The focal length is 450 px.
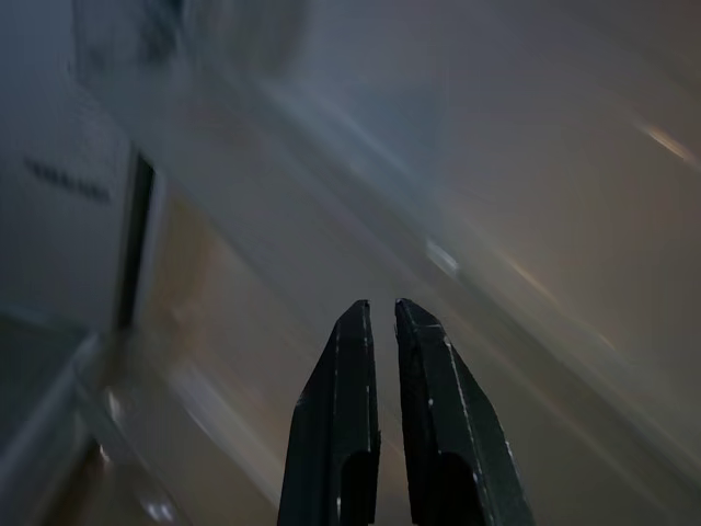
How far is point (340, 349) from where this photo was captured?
85 millimetres

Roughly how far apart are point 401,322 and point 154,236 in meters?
0.346

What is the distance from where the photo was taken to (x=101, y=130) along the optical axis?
31.9cm

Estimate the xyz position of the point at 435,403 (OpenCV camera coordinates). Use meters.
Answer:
(0.013, 0.023, 0.072)

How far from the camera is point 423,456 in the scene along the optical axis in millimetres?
72

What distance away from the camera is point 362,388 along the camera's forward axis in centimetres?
7.6

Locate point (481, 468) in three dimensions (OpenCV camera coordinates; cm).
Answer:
(1.8, 3.0, 6.4)

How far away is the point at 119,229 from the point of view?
38.7cm

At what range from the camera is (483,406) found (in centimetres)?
7.4

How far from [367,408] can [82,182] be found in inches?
14.73

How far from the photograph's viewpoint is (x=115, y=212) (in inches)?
14.74

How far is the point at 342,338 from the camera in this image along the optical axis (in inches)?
3.49

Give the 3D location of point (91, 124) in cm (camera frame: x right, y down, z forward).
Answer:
(-19.2, -9.9, 31.6)

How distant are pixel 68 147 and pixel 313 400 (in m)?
0.354

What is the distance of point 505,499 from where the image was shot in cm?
6.2
